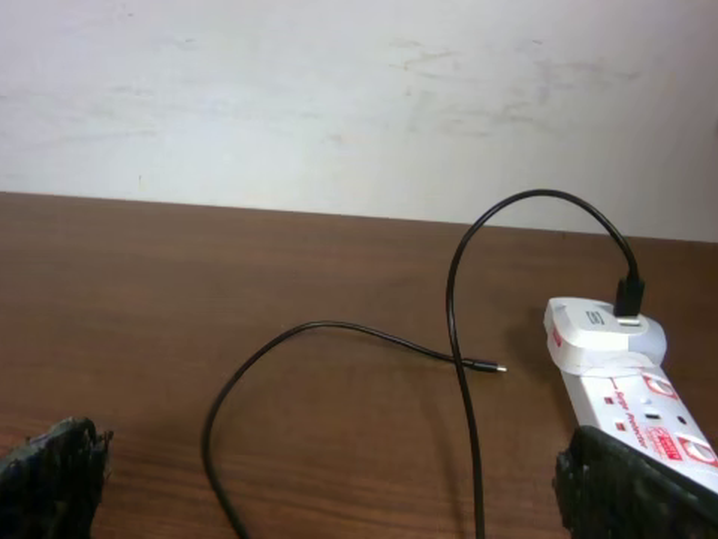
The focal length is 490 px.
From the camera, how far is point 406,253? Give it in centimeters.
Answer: 54.4 cm
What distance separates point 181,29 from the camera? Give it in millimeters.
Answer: 538 mm
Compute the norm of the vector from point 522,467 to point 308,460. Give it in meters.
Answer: 0.131 m
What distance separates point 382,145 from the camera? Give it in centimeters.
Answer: 58.3 cm
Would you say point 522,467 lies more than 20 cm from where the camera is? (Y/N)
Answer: Y
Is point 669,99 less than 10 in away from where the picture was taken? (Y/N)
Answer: N
